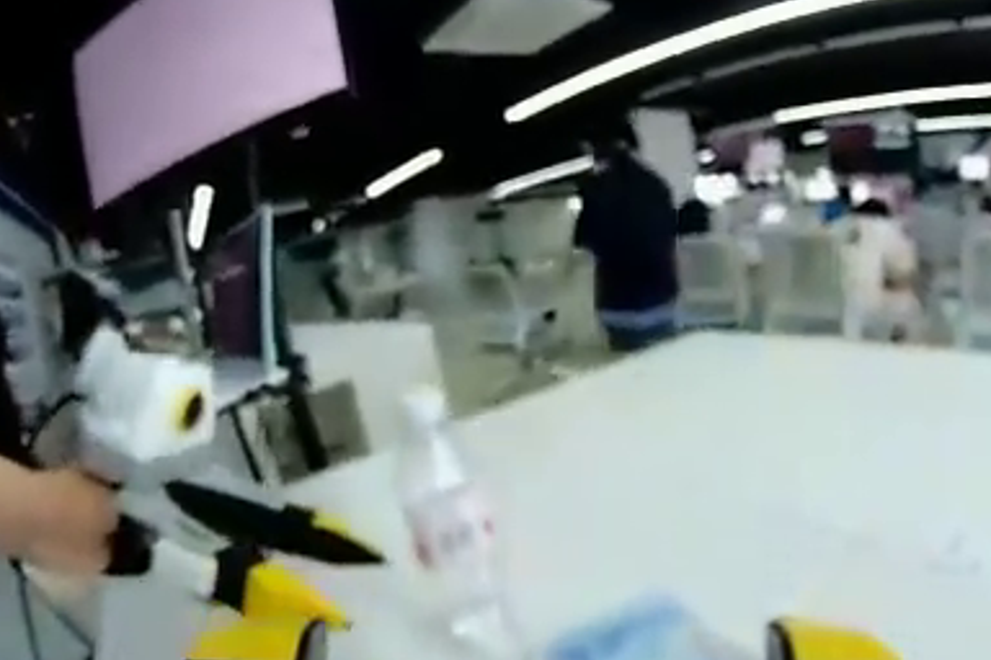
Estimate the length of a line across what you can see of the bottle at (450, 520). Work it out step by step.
Actual size ~ 5.3 cm
Opposite edges: (409, 529), (489, 512)
Apparent size = sqrt((489 - 409)**2 + (529 - 512)**2) = 82 px
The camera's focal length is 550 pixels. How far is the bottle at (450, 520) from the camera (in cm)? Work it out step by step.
Distance = focal length * actual size / apparent size = 550 * 5.3 / 82 = 35.5 cm
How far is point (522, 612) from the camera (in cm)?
38.2
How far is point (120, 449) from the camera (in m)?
0.211
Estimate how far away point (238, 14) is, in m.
0.575
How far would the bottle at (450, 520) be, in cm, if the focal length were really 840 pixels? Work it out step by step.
Distance = focal length * actual size / apparent size = 840 * 5.3 / 82 = 54.3 cm
